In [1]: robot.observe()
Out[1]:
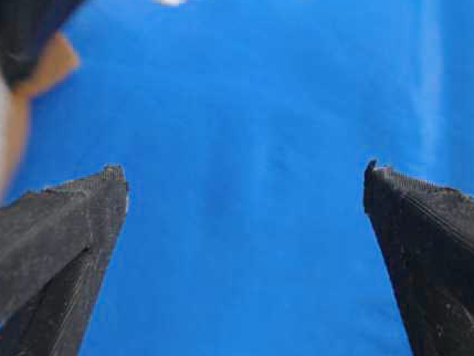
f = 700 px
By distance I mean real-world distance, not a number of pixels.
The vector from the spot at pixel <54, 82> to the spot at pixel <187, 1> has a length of eighty-seven millimetres.
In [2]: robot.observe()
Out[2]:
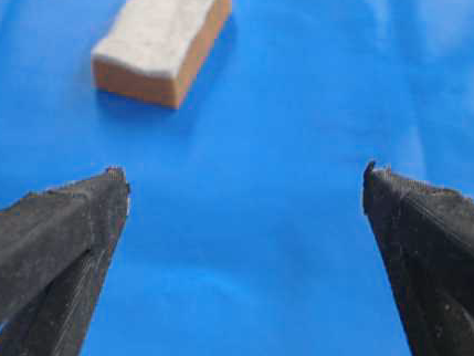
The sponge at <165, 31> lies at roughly four hundred thirty-nine millimetres from the camera.
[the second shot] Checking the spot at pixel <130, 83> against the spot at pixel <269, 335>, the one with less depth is the spot at pixel <269, 335>.
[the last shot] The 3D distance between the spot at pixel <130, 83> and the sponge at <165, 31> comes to forty-one millimetres.
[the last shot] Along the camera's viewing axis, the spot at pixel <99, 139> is four hundred twenty millimetres out.
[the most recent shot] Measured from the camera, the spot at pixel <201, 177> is four hundred seven millimetres away.
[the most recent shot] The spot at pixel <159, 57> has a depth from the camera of four hundred twenty-two millimetres.
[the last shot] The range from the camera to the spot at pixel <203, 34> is four hundred fifty-five millimetres.
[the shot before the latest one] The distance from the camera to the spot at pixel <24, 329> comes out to one hundred thirty-three millimetres.
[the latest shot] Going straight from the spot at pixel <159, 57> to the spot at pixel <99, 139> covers sixty-one millimetres.
